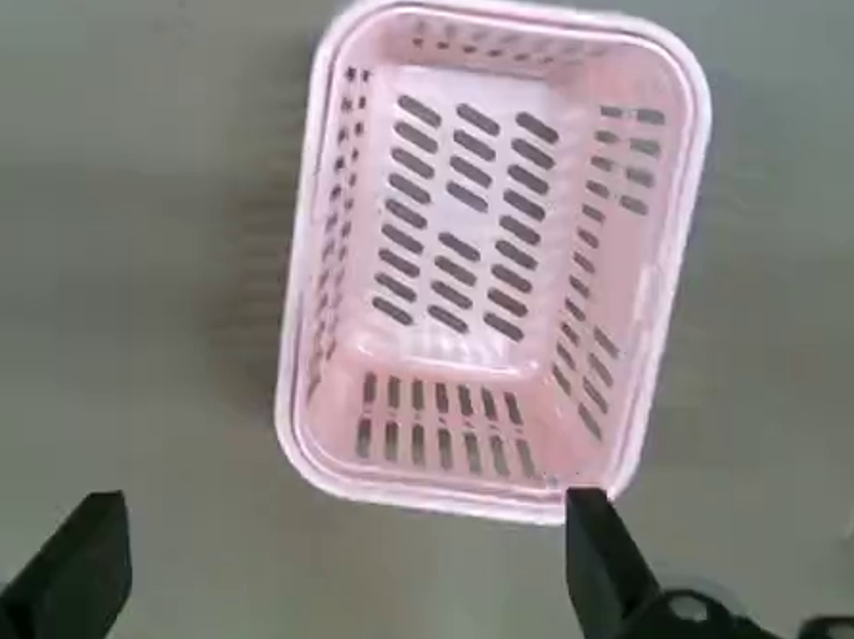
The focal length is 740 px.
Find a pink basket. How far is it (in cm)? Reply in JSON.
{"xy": [504, 152], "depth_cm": 52.1}
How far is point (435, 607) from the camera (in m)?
0.594
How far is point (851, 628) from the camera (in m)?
0.089
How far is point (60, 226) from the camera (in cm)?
53.8
